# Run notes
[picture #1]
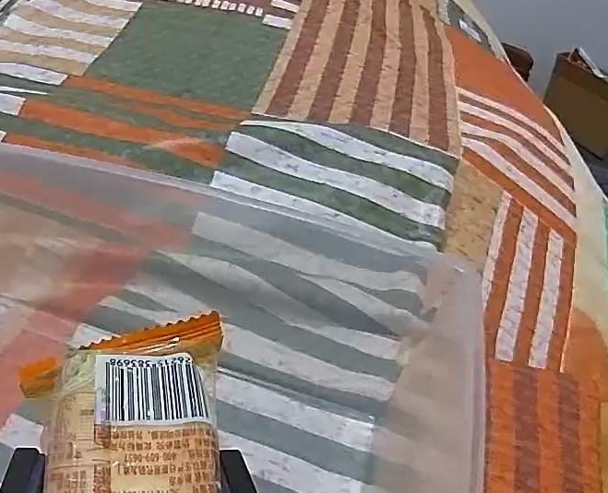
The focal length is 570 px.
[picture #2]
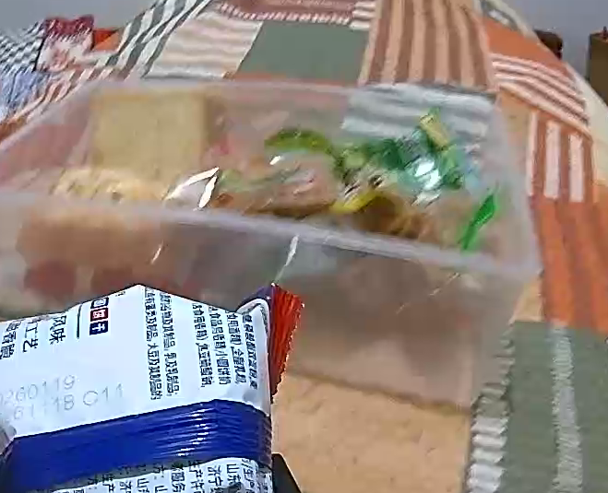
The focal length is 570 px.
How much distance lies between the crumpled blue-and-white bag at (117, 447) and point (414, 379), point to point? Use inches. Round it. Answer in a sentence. distance from the crumpled blue-and-white bag at (117, 447) to point (414, 379) is roughly 6 inches
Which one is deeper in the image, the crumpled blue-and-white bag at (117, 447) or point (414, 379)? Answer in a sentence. Looking at point (414, 379) and the crumpled blue-and-white bag at (117, 447), the one further back is point (414, 379).
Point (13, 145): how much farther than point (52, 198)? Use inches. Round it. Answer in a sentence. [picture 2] Relative to the camera, point (13, 145) is deeper than point (52, 198) by 2 inches.
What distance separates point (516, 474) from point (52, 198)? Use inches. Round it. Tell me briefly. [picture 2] Straight-line distance, point (516, 474) to point (52, 198): 8 inches.
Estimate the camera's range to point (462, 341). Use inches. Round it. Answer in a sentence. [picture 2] Measured from the camera, point (462, 341) is 8 inches away.
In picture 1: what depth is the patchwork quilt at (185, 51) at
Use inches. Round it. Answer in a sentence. Measured from the camera, the patchwork quilt at (185, 51) is 14 inches away.
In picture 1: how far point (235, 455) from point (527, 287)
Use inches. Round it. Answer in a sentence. The actual distance between point (235, 455) and point (527, 287) is close to 10 inches.
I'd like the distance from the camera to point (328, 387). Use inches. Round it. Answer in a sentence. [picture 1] The estimated depth of point (328, 387) from the camera is 8 inches.
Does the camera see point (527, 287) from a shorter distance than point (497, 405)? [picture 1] No.
